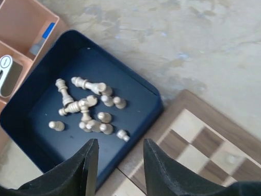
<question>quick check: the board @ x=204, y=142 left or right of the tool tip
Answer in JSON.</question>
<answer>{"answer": "right"}</answer>
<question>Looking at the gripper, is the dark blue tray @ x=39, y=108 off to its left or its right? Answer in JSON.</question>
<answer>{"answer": "left"}</answer>
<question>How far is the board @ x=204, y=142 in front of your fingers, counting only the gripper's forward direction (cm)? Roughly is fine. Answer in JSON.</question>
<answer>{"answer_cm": 8}</answer>
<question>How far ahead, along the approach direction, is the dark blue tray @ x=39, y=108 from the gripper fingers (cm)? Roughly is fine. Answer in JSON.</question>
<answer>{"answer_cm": 17}</answer>
